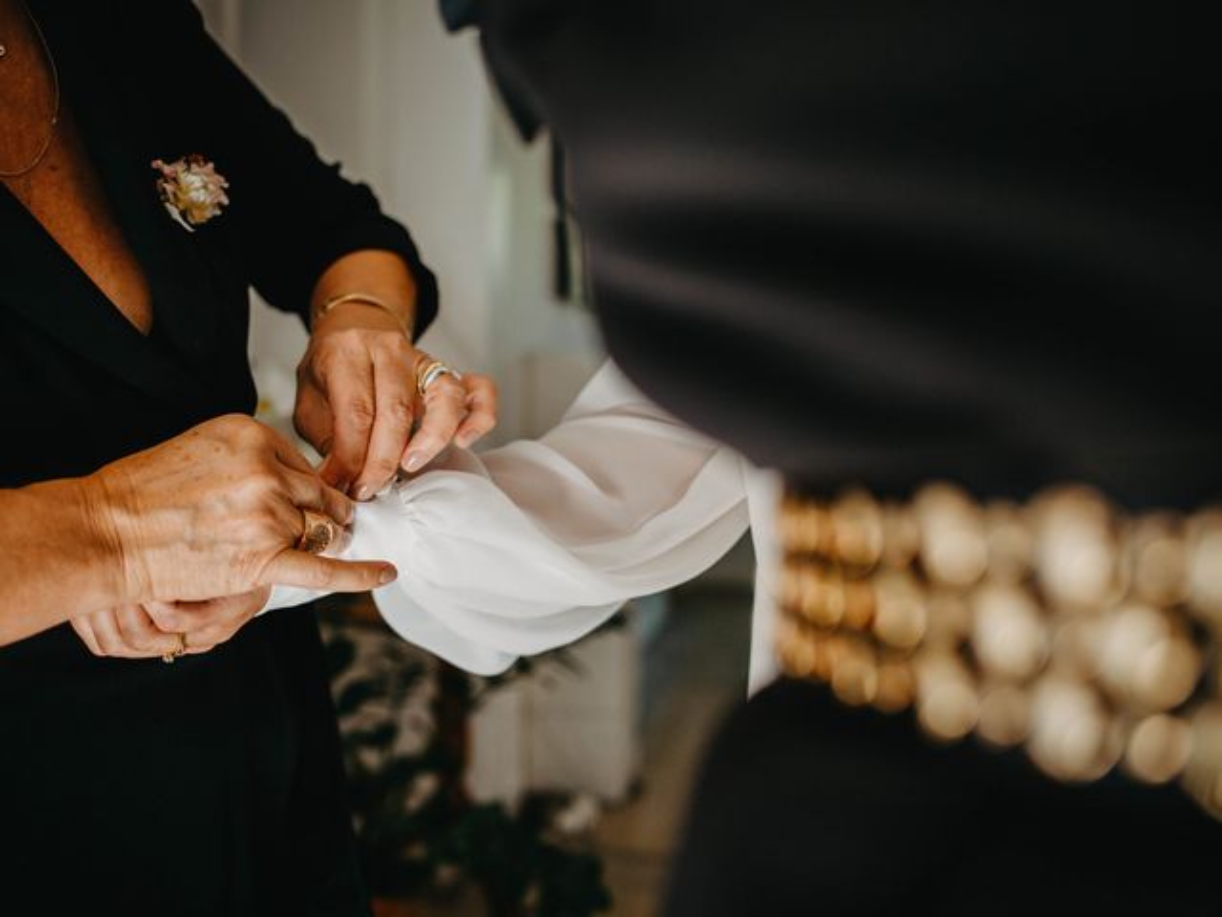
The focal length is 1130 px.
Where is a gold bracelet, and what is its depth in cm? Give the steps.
Location: (361, 300)
Edges: (316, 306), (401, 316)
Span in the image = sqrt((401 - 316)^2 + (316 - 306)^2) = 86 px
Physical span: about 5.9 cm
Distance from the camera = focal length * physical span / span in the image = 1130 * 5.9 / 86 = 77.5 cm
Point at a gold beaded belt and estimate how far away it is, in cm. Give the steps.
Location: (1018, 625)
Edges: (785, 564), (1221, 675)
Span in the image = sqrt((1221 - 785)^2 + (675 - 564)^2) = 450 px
Physical span: about 12.5 cm
Distance from the camera = focal length * physical span / span in the image = 1130 * 12.5 / 450 = 31.4 cm
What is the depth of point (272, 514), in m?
0.588
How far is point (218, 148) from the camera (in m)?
0.798
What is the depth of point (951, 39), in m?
0.302
